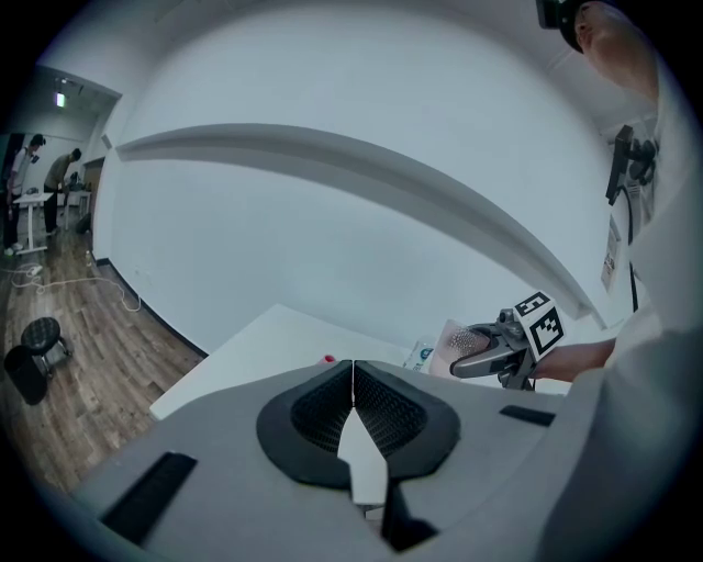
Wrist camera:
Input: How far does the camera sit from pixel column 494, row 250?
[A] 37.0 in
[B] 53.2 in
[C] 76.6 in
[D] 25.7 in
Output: [D] 25.7 in
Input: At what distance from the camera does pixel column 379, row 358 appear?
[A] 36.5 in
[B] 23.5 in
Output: [B] 23.5 in
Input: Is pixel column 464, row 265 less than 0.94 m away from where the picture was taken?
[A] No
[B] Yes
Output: [B] Yes
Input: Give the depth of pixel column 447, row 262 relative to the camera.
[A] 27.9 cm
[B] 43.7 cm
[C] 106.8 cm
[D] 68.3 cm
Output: [D] 68.3 cm
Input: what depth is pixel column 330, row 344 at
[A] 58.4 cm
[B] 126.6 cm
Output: [A] 58.4 cm
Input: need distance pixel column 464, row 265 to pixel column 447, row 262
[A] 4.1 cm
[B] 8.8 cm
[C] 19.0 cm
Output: [B] 8.8 cm
